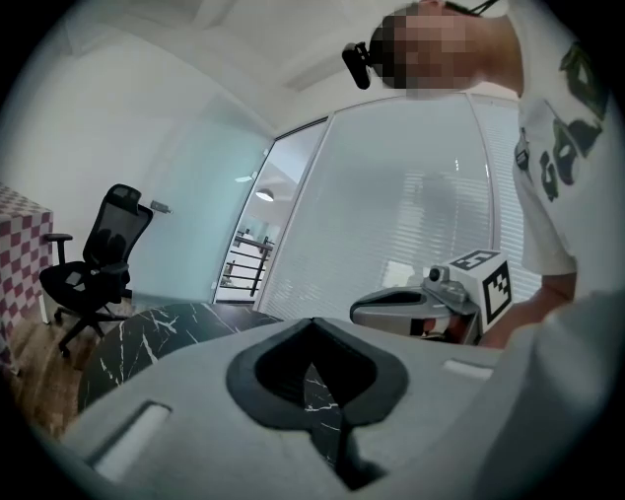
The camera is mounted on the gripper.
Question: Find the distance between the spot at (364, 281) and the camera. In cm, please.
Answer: Around 65.8 centimeters

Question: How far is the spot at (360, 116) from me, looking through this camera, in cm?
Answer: Around 90.7 centimeters

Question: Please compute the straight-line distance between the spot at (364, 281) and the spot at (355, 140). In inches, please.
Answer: Around 37.1 inches

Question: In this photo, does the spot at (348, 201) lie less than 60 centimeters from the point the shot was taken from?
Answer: No

